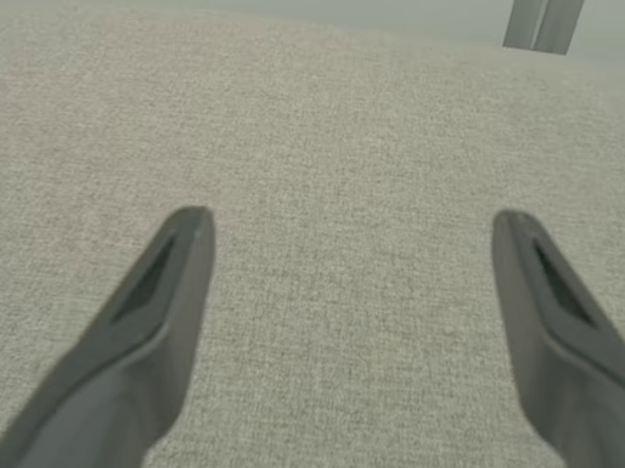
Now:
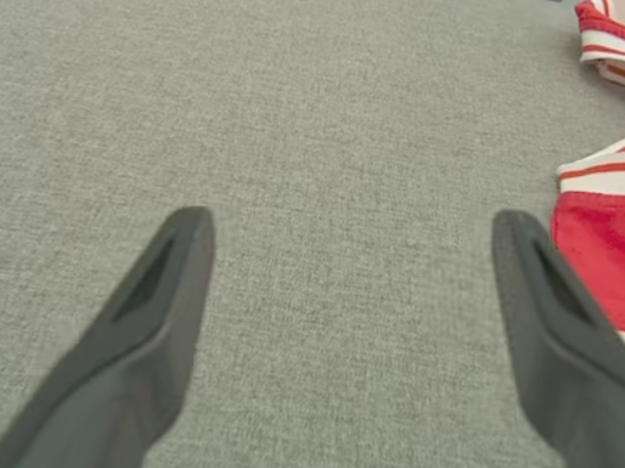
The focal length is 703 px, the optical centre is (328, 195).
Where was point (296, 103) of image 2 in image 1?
[322, 187]
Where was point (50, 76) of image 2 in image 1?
[81, 173]
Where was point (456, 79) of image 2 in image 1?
[478, 151]
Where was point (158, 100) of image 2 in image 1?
[187, 193]
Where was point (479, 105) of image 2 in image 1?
[503, 177]
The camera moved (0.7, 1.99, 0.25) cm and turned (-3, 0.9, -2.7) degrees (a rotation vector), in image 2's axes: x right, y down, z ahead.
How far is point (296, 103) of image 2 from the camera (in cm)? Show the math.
Match in image 1: (322, 187)
Lens distortion: small
Corrected for the turn = (322, 187) rotated by (3, -0.9, 2.7) degrees = (312, 150)
Shift in y = 150 - 103 = 47 px
Pixels from centre = 150 - 195 = -45 px
Depth = (focal length × move down - pixels from centre × move ahead) / shift = (703 × 1.99 - (-45) × 0.25) / 47 = (1398.97 - (-11.25)) / 47 = 1410.22 / 47 = 30.0 cm
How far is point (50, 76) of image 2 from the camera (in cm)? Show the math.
Match in image 1: (81, 173)
Lens distortion: small
Corrected for the turn = (81, 173) rotated by (3, -0.9, 2.7) degrees = (70, 124)
Shift in y = 124 - 76 = 48 px
Pixels from centre = 124 - 195 = -71 px
Depth = (focal length × move down - pixels from centre × move ahead) / shift = (703 × 1.99 - (-71) × 0.25) / 48 = (1398.97 - (-17.75)) / 48 = 1416.72 / 48 = 29.5 cm
